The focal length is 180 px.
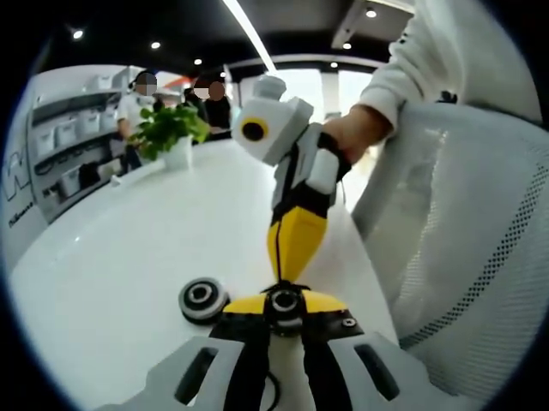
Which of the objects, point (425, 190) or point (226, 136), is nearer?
point (425, 190)

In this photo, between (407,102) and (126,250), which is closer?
(407,102)

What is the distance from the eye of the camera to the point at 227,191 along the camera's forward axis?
0.38 metres

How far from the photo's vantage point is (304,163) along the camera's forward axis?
13.8 cm

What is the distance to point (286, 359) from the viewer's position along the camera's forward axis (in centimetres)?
9.2

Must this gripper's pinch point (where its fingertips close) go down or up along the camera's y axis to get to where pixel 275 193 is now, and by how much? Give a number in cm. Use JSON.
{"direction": "up", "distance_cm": 7.5}

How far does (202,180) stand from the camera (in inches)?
18.94

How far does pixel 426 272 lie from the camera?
0.12 metres

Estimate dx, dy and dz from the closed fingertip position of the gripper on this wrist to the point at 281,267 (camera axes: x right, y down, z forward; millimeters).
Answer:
(-2, -21, 0)

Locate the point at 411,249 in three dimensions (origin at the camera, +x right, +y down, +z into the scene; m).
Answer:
(0.139, 0.042, 0.154)

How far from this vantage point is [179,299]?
0.387ft

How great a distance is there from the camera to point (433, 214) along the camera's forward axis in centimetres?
13.6

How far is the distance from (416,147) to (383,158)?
56 millimetres

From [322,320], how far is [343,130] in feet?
0.65

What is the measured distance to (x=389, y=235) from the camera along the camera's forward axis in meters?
0.19

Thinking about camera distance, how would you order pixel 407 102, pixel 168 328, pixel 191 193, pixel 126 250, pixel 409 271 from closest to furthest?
1. pixel 168 328
2. pixel 409 271
3. pixel 407 102
4. pixel 126 250
5. pixel 191 193

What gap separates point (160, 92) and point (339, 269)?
3270 millimetres

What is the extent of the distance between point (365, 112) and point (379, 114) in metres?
0.02

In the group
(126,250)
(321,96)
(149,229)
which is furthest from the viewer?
(321,96)

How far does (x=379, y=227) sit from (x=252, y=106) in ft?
0.69

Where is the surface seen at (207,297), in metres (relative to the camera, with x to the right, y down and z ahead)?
(-0.056, 0.066, 0.119)

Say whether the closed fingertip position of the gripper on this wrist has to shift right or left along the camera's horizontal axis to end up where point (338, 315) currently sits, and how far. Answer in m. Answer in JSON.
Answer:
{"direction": "right", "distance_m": 0.025}

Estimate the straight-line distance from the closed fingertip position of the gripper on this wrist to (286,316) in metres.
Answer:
0.01

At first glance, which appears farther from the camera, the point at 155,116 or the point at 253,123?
the point at 155,116

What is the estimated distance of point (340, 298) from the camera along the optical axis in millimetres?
135

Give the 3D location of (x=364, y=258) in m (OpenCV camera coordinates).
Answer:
(0.089, 0.051, 0.175)
